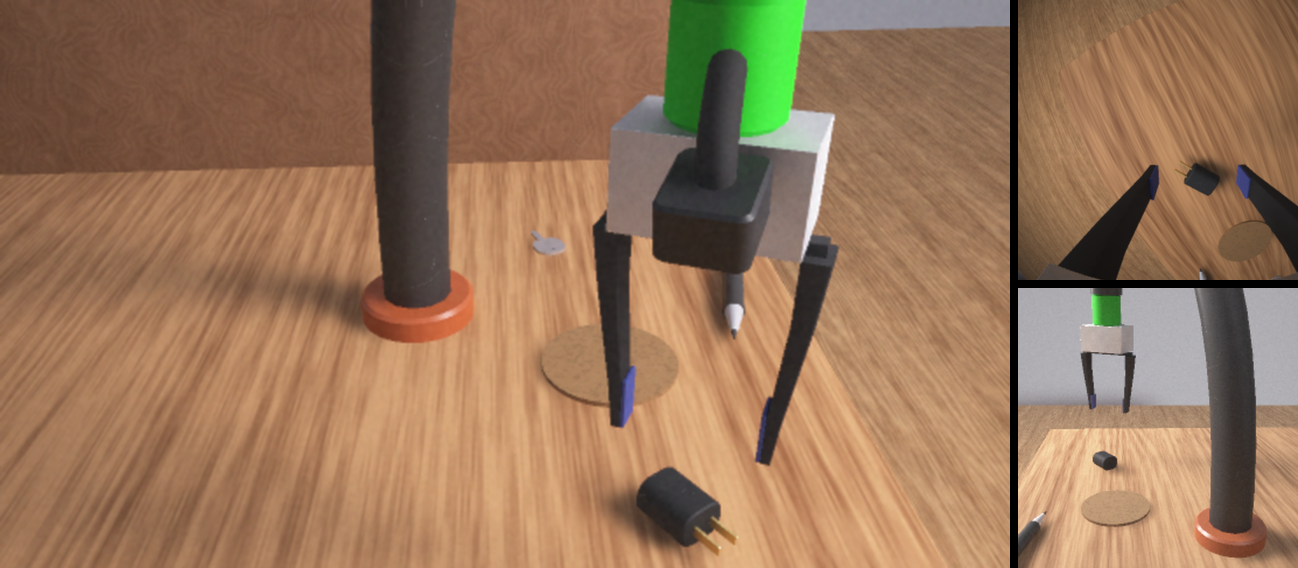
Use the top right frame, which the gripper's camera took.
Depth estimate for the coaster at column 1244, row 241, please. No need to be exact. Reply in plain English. Somewhere near 24 cm.
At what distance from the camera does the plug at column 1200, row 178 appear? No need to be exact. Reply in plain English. It's 21 cm away.
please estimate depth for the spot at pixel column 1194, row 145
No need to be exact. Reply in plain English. I'd say 23 cm.
